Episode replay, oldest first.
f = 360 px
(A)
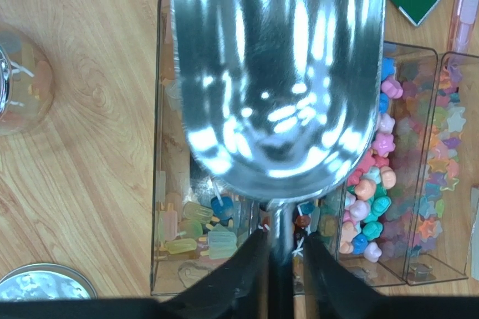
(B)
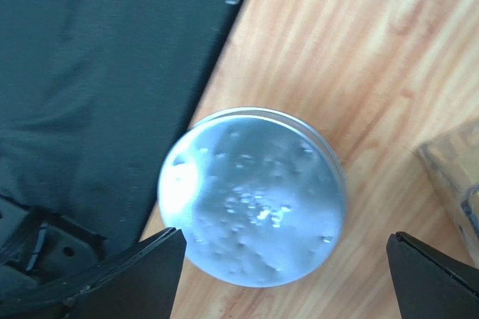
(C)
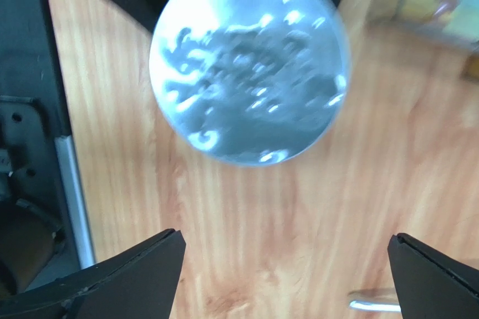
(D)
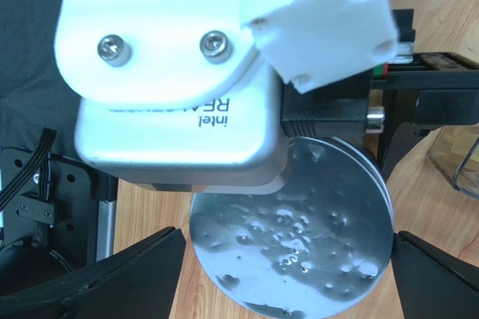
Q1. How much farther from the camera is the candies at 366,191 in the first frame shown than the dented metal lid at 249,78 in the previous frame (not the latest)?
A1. 8.2in.

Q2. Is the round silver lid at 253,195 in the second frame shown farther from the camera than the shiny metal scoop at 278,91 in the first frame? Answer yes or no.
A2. Yes.

